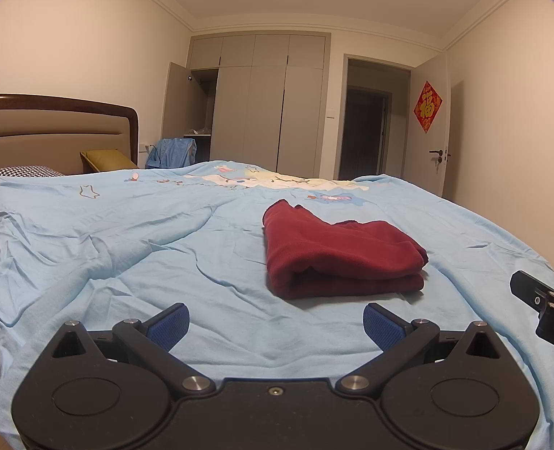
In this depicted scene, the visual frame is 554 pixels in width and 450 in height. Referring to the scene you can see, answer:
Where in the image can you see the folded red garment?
(340,251)

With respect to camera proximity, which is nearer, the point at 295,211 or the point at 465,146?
the point at 295,211

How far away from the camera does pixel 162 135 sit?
283.0 cm

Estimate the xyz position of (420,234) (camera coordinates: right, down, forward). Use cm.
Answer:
(34.3, 1.8, 58.5)

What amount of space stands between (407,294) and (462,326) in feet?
0.28

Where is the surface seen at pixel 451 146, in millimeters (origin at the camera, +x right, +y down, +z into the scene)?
(1896, -891, 2425)

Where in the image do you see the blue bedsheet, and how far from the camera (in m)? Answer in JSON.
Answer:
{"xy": [128, 244], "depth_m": 0.304}

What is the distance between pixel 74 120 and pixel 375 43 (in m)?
3.19

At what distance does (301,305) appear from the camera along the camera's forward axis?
27.3 centimetres

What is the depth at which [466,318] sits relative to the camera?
0.26 metres

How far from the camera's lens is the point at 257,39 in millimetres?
2776

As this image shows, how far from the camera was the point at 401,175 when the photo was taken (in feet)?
9.86

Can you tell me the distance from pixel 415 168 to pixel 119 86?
10.068 feet

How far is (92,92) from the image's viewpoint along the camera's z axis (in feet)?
5.51

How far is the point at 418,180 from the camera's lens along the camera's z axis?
2511 millimetres

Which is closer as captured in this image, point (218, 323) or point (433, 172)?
point (218, 323)

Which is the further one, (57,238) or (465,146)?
(465,146)

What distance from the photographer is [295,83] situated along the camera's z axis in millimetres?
2841

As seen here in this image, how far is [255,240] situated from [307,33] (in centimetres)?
326.1
